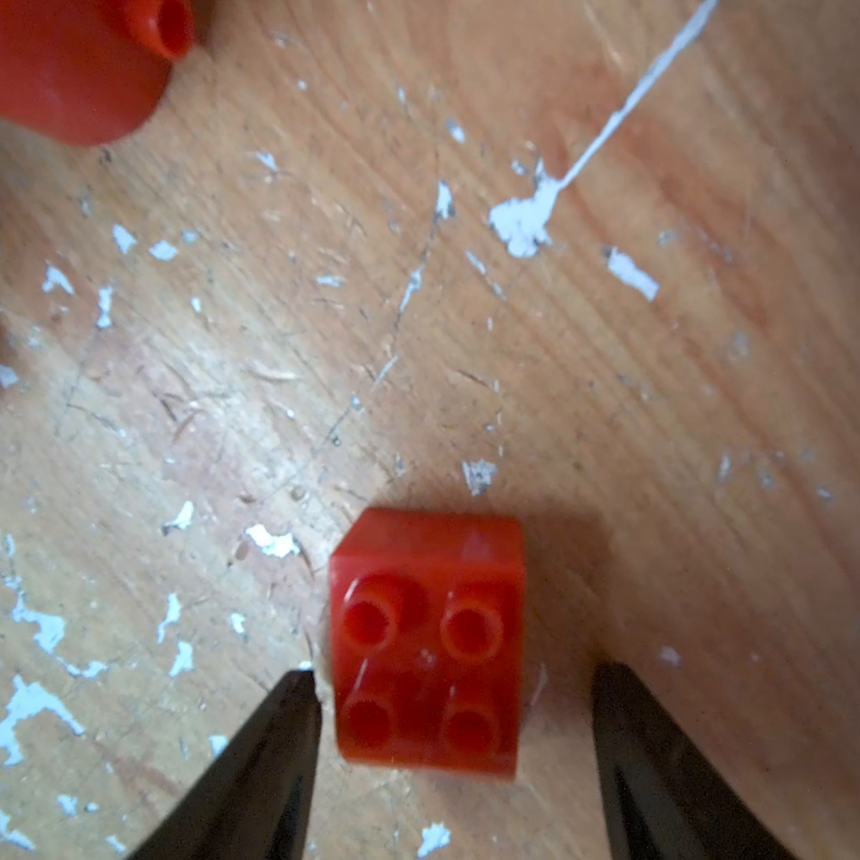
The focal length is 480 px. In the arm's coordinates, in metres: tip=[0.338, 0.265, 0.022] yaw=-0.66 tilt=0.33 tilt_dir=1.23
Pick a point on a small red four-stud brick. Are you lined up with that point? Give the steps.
Small red four-stud brick: pixel (428, 640)
Where the gripper would land: (462, 668)
Offset right in the image ≈ -0.003 m
Offset up in the image ≈ 0.020 m
Image right, in the arm's axes = (cos(yaw), sin(yaw)) = (cos(-0.66), sin(-0.66)) = (0.790, -0.613)
Image up, in the arm's axes = (-sin(yaw), cos(yaw)) = (0.613, 0.790)
Move = offset right * image right + offset up * image up = -0.003 * (0.790, -0.613) + 0.020 * (0.613, 0.790) = (0.010, 0.018) m
New position = tip + move = (0.338, 0.265) + (0.010, 0.018) = (0.348, 0.283) m
Length of the move = sqrt(0.010^2 + 0.018^2) = 0.021 m
Lined up (within 0.02 m)? 0.021 >= 0.02, so no
